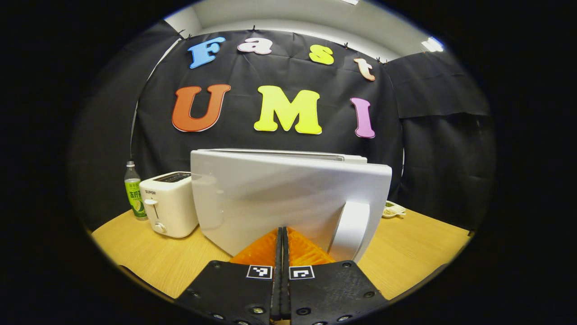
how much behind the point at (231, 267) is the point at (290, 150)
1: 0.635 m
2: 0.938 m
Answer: 1
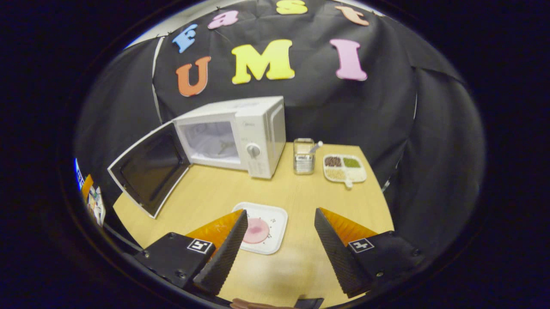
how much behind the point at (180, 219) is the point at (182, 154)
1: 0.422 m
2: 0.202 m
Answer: 2
